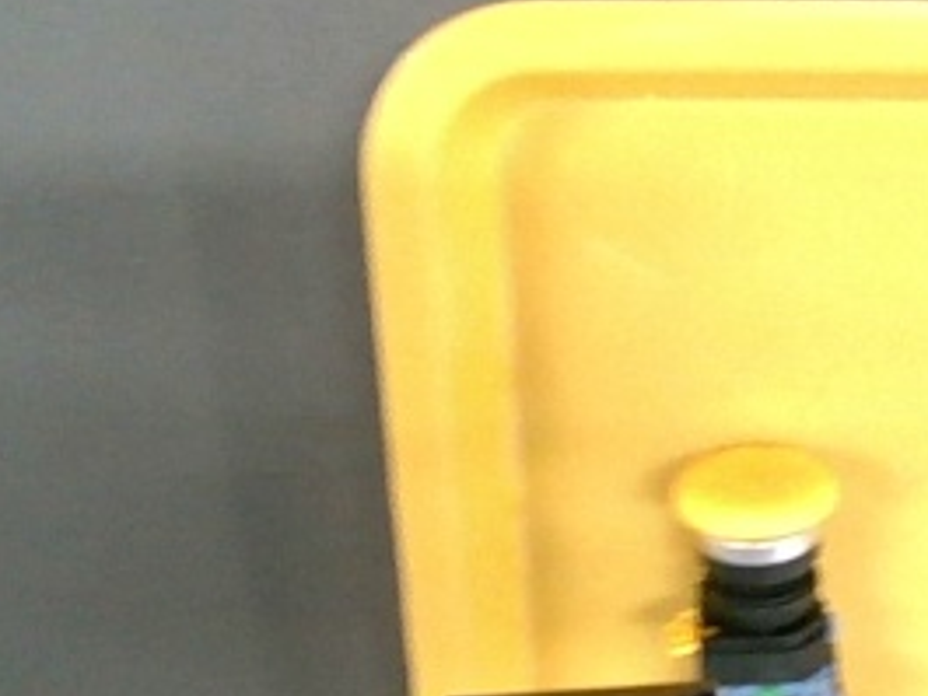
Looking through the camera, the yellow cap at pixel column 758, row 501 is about 12.5 inches away.
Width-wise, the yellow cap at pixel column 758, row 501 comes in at 1.5 inches.
